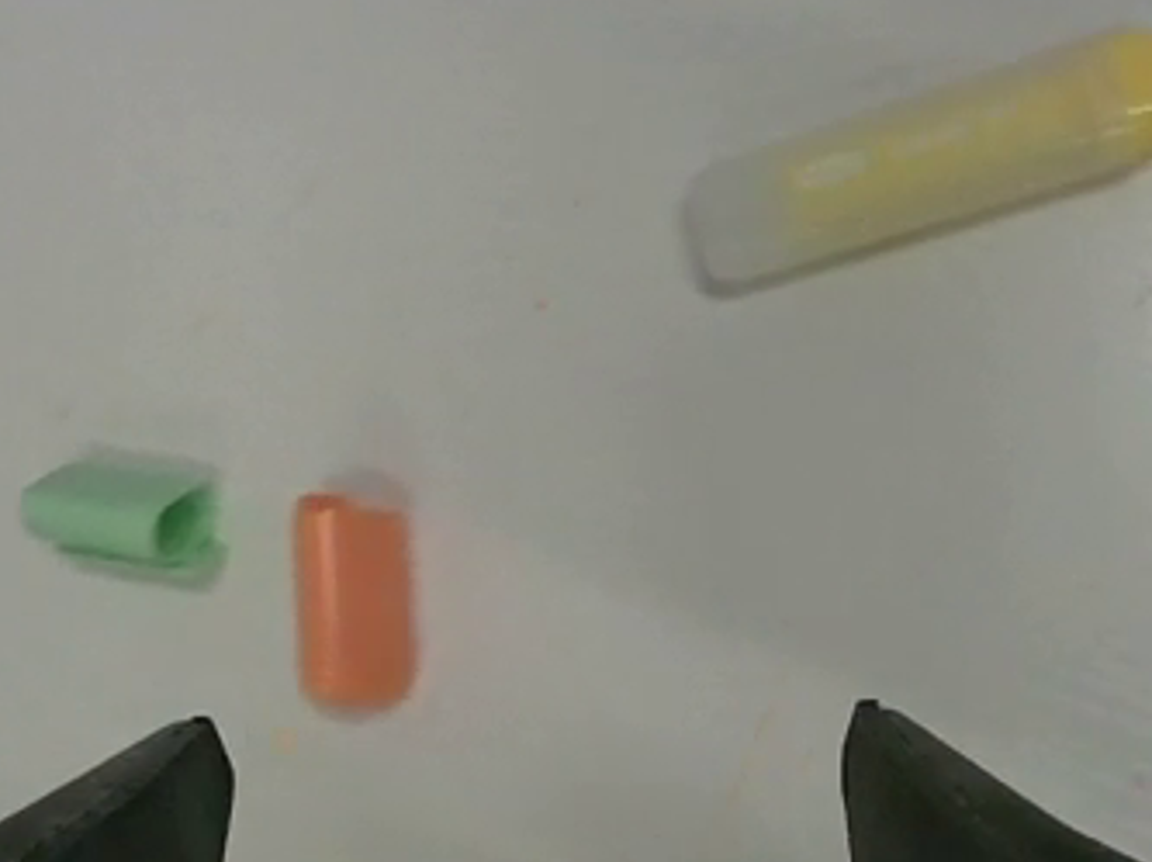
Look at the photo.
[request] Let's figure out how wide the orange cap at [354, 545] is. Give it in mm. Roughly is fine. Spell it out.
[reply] Twenty-four millimetres.
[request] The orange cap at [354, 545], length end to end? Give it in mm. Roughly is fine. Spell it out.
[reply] Forty-four millimetres.
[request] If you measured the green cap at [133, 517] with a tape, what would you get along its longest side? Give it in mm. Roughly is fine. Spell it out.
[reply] Forty-six millimetres.
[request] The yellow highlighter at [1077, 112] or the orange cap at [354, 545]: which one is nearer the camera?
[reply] The yellow highlighter.
